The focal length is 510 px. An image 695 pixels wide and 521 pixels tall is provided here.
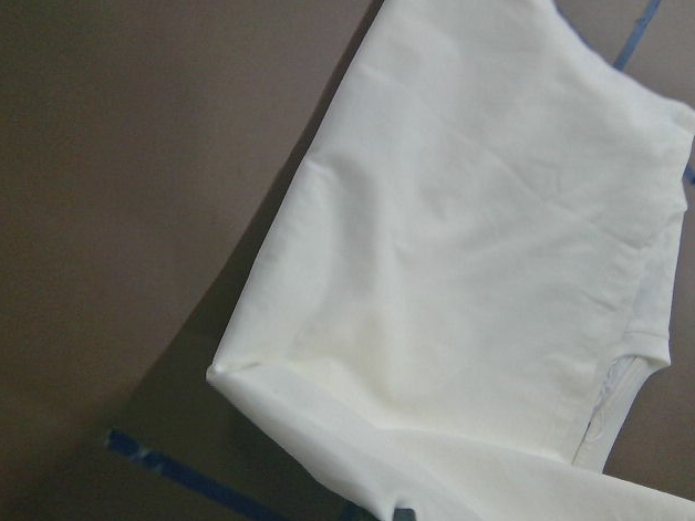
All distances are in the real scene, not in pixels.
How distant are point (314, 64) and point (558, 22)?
7.20 inches

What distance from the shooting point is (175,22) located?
0.932 feet

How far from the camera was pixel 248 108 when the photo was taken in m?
0.300

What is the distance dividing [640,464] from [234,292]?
361 mm

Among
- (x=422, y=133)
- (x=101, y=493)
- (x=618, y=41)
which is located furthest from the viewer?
(x=618, y=41)

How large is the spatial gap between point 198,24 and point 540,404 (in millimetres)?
331

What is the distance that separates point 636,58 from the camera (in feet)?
1.321

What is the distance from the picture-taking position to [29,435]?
261mm

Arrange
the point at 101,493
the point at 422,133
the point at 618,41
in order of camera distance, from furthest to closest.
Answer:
the point at 618,41, the point at 422,133, the point at 101,493

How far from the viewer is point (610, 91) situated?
383mm

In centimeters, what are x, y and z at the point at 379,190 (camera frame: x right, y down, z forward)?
(1.9, -4.2, 31.0)

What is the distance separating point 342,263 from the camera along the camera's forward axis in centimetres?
30.0

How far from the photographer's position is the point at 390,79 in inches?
12.67

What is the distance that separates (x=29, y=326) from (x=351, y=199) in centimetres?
18.3

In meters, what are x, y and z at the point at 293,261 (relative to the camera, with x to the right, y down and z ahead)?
(-0.030, 0.001, 0.289)

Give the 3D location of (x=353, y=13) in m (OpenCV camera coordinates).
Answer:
(0.004, -0.153, 0.319)

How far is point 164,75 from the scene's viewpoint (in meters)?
0.285

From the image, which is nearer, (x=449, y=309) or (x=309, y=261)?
(x=309, y=261)

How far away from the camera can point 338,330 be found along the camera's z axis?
0.974 feet

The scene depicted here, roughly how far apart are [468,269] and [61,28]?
0.274m

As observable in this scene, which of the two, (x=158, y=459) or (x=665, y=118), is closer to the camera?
(x=158, y=459)

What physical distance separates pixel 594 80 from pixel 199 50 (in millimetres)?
278

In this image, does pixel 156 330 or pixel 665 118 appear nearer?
pixel 156 330
